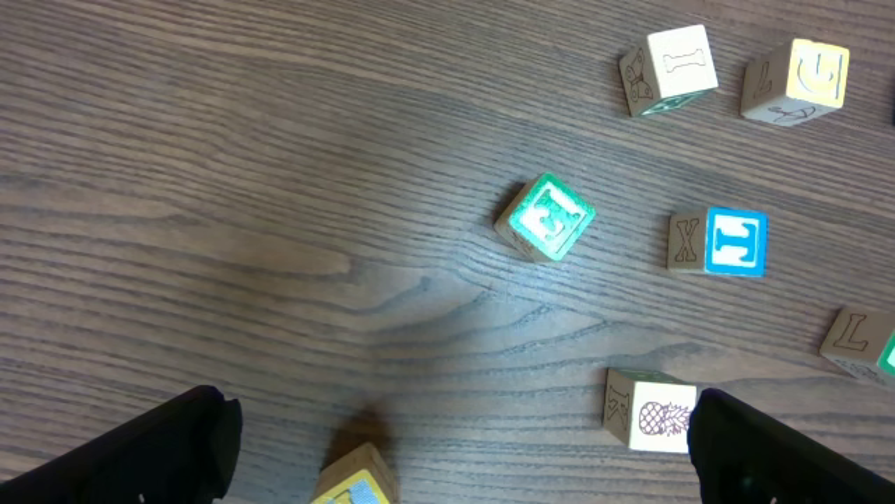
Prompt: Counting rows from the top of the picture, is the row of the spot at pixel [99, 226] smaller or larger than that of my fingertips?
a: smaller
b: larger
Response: a: smaller

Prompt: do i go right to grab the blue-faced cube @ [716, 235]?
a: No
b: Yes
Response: b: Yes

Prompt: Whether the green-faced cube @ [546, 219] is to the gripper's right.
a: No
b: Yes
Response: b: Yes

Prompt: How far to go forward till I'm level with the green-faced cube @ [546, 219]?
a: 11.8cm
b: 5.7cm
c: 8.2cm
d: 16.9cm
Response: a: 11.8cm

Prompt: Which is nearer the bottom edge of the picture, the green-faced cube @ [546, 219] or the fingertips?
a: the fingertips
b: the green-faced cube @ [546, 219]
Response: a: the fingertips

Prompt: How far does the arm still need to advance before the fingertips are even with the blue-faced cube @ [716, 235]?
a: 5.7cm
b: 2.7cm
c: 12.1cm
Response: c: 12.1cm

